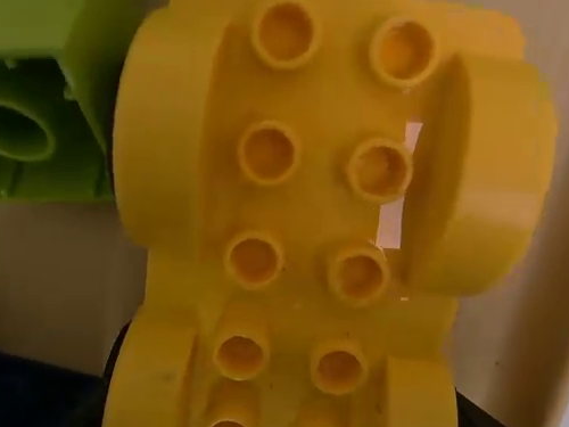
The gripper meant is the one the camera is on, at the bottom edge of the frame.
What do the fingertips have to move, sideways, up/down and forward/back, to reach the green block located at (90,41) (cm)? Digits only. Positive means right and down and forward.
(-3, -7, 0)

